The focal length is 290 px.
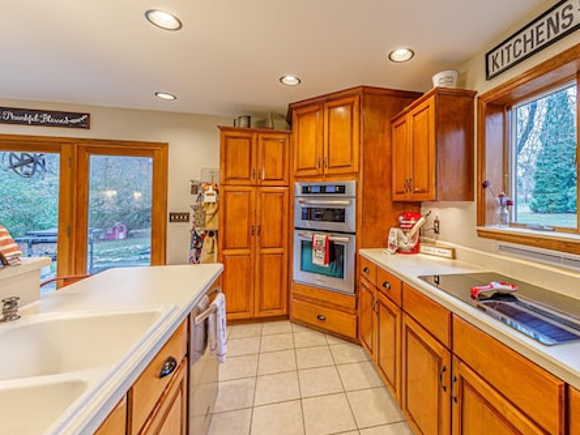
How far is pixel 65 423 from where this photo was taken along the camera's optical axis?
64 cm

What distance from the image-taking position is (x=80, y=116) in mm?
3636

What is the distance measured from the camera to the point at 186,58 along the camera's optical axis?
2250 mm

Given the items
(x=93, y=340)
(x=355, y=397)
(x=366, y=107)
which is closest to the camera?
(x=93, y=340)

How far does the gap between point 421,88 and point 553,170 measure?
136 centimetres

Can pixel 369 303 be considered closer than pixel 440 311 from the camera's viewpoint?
No

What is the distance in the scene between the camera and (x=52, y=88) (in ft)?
10.4

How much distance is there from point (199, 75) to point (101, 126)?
5.76ft

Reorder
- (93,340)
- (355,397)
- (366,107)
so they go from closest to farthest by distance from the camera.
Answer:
1. (93,340)
2. (355,397)
3. (366,107)

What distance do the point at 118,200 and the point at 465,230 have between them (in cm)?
371

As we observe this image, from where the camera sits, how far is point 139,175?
3.81 meters

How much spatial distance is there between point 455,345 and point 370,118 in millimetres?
1922

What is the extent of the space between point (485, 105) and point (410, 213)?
102cm

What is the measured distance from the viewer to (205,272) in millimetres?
1841

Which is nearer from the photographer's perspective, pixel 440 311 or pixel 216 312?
pixel 440 311

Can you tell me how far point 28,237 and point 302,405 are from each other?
11.5 feet

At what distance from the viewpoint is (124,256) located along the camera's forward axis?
12.7ft

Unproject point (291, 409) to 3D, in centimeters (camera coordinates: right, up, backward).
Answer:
(5, -117, -194)

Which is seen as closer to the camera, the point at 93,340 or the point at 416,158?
the point at 93,340

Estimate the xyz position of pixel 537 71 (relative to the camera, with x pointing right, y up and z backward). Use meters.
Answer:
(1.32, 0.78, -1.30)

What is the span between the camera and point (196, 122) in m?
3.78

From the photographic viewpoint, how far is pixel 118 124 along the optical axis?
3.70 m

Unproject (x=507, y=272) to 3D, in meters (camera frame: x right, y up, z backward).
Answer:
(1.24, -0.31, -1.51)
